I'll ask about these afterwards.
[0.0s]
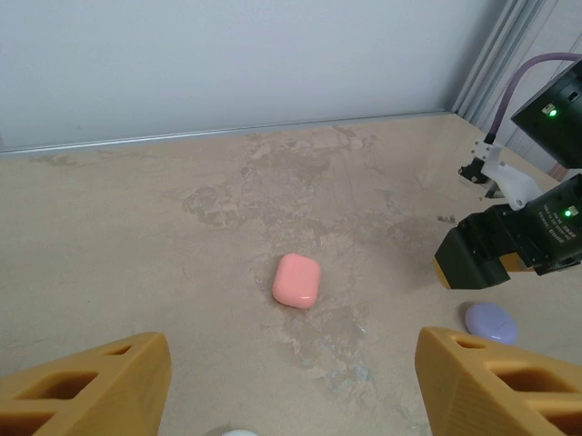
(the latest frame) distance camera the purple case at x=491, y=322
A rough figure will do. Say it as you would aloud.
Thirty-six centimetres.
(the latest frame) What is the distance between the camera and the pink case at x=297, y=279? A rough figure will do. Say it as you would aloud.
Thirty-five centimetres.
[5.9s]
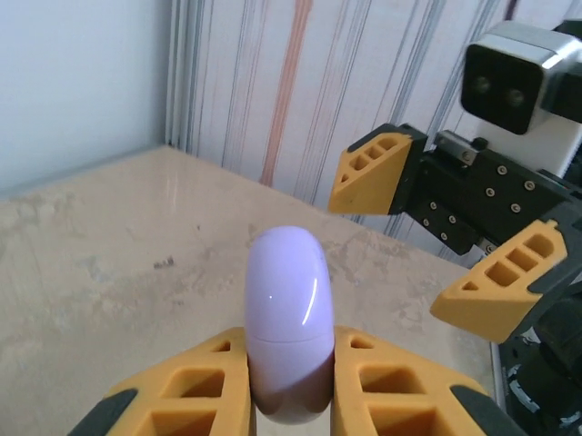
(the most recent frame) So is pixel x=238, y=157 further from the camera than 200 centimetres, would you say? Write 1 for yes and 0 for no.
0
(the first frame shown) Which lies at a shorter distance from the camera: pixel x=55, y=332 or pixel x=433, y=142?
Pixel x=55, y=332.
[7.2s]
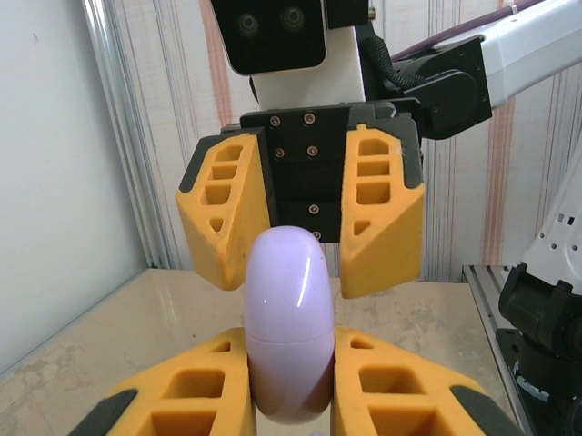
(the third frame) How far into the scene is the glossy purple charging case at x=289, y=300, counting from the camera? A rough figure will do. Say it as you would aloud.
Seven centimetres.
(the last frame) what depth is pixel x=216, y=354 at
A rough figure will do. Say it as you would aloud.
Eight centimetres.
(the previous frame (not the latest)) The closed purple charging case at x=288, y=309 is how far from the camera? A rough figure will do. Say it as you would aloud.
Seven centimetres.
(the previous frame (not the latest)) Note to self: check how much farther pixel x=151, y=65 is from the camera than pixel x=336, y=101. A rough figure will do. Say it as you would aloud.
Eleven centimetres.
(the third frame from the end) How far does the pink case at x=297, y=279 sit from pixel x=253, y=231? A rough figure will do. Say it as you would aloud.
Nine centimetres.
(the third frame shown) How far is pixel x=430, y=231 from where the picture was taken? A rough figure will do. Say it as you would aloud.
Seventy-one centimetres.
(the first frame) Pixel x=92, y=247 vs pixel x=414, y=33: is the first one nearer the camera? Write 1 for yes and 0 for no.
1
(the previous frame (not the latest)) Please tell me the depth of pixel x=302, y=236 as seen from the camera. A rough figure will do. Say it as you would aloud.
Nine centimetres.
